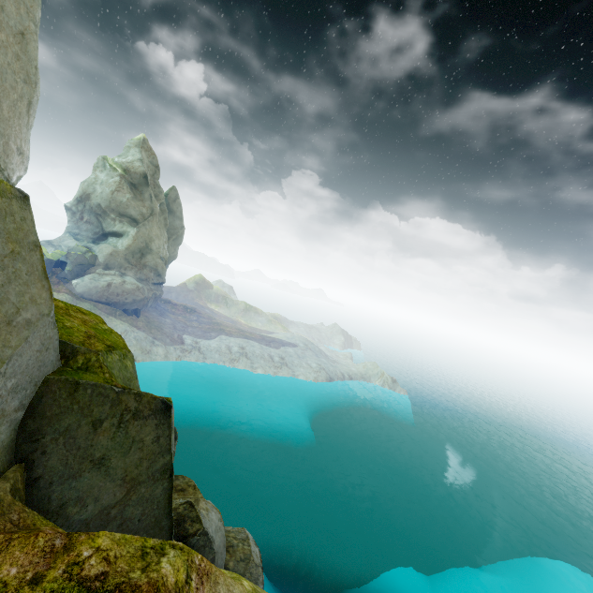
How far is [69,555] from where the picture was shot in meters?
5.14

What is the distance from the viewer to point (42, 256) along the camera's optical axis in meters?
7.50

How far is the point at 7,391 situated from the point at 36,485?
2273 mm

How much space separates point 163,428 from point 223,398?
32563 mm

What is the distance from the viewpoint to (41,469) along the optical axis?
6.88 metres

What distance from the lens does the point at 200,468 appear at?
3443 centimetres

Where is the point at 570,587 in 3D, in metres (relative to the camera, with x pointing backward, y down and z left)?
(-22.05, 21.51, -20.27)

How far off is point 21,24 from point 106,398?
12.5 meters

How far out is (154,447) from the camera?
8735mm

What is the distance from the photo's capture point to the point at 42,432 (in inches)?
278

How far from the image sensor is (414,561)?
3218 centimetres

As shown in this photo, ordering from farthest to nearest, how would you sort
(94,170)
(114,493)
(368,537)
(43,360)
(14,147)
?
1. (94,170)
2. (368,537)
3. (14,147)
4. (114,493)
5. (43,360)

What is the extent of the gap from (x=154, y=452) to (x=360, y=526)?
3632 cm

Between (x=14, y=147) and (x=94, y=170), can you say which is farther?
(x=94, y=170)

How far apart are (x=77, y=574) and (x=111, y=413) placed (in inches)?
151

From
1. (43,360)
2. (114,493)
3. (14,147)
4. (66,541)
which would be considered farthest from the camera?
(14,147)

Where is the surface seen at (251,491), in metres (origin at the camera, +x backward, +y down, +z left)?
(-34.85, 22.67, 5.22)

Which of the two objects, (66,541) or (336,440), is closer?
(66,541)

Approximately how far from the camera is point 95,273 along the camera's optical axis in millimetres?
43031

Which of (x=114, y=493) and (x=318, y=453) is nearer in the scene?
(x=114, y=493)

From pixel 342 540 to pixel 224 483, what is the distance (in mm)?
14387

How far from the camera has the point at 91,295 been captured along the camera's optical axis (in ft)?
135

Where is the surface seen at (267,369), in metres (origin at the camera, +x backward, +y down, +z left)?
(-50.05, 12.21, 4.83)
